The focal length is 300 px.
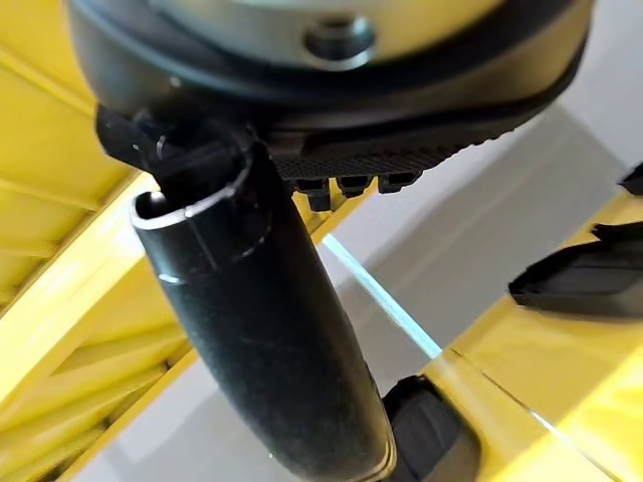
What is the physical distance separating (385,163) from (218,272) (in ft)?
0.151

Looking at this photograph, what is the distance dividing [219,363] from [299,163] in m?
0.052

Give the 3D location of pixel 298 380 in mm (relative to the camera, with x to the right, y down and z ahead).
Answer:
(-5, 32, 76)

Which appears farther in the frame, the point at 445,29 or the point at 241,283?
the point at 241,283

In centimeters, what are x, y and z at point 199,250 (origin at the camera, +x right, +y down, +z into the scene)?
(-2.5, 0.0, 6.1)

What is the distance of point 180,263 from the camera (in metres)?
0.062

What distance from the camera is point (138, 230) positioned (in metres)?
0.061

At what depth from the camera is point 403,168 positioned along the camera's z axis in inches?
2.95

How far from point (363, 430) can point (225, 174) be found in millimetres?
83

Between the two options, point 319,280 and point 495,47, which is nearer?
point 495,47

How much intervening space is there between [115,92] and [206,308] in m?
0.045

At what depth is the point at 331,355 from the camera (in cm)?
7.8

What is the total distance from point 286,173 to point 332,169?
11 mm

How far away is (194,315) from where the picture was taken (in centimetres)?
6.9

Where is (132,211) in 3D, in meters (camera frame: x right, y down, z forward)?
(-0.039, -0.008, 0.062)

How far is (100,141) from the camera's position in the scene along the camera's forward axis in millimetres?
63

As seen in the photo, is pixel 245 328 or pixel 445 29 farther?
pixel 245 328

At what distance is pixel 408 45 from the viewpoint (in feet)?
0.156

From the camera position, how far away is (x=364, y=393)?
0.090 metres

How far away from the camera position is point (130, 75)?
5.1 centimetres

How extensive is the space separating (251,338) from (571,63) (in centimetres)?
8.3
